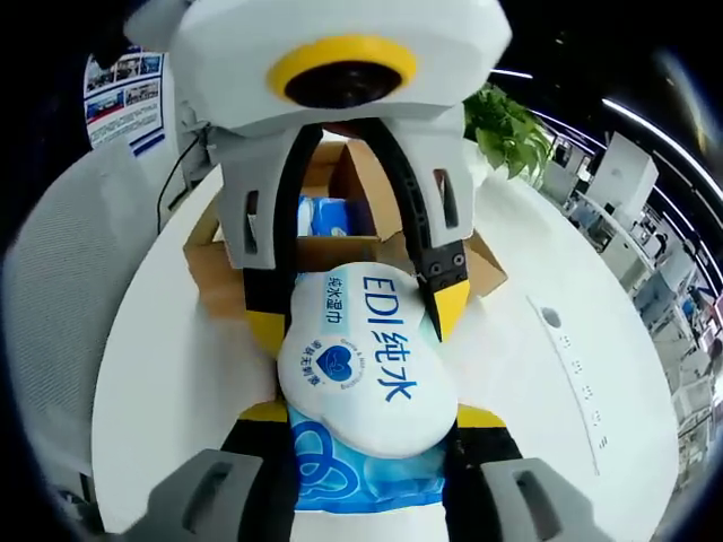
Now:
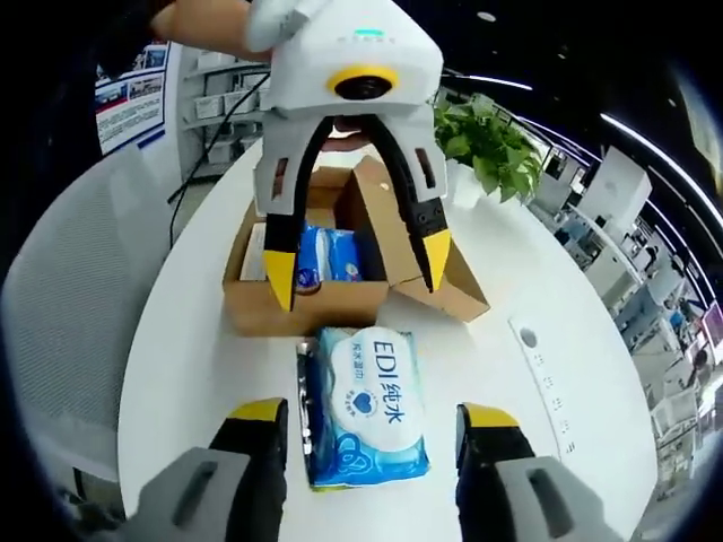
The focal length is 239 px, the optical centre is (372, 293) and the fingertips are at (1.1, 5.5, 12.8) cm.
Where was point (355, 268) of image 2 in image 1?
[343, 231]
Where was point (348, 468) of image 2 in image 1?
[313, 488]
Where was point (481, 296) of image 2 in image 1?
[496, 262]
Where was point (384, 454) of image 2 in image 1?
[381, 463]
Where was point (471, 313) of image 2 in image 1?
[487, 284]
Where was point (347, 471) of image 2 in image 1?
[311, 494]
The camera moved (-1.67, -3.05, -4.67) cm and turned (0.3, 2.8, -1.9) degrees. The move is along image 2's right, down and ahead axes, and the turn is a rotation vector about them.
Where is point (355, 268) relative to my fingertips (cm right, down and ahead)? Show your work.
Match in image 1: (343, 231)
Lens distortion: small
With the camera's turn undone = (343, 231) rotated by (-0.3, -2.8, 1.9) degrees = (333, 231)
Disparity in y = 231 − 268 = -37 px
Pixels from centre = 231 − 293 = -62 px
Depth = (focal length × move down − pixels from centre × move ahead) ÷ disparity = (239 × (-3.05) − (-62) × (-4.67)) ÷ (-37) = (-728.95 − 289.54) ÷ (-37) = -1018.49 ÷ (-37) = 27.5 cm
Right of the camera = (x − centre x) × depth ÷ focal length = (355 − 372) × 27.5 ÷ 239 = -2.0 cm
Down from the camera = (y − centre y) × depth ÷ focal length = (268 − 293) × 27.5 ÷ 239 = -2.9 cm
Offset = (right, down, depth) − fingertips = (-2.0, -2.9, 27.5) − (1.1, 5.5, 12.8) = (-3.1, -8.4, 14.7) cm
Between the fingers? no
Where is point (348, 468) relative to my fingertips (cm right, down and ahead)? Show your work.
Match in image 1: (313, 488)
Lens distortion: too large to triangulate
Depth by eye ≈ 13.7 cm
Right of the camera ≈ -1.7 cm
Down from the camera ≈ 12.5 cm
Offset = (right, down, depth) − fingertips = (-1.7, 12.5, 13.7) − (1.1, 5.5, 12.8) = (-2.8, 7.0, 0.9) cm
Between the fingers? no
